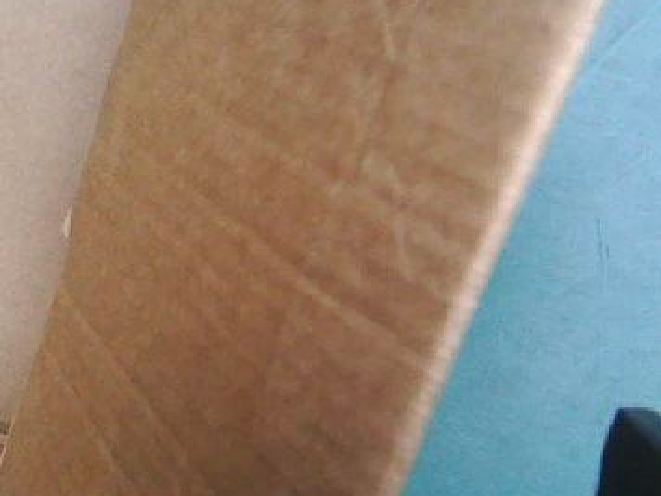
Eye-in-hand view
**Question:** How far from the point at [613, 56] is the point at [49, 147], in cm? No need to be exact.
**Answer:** 12 cm.

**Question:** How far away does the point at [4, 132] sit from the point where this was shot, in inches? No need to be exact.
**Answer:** 8 in.

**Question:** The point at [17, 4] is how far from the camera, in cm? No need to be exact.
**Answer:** 19 cm.

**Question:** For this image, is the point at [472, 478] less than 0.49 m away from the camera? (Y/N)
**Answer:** Y.

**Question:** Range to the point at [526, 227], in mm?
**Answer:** 208 mm.

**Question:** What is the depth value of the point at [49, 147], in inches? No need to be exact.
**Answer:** 8 in.

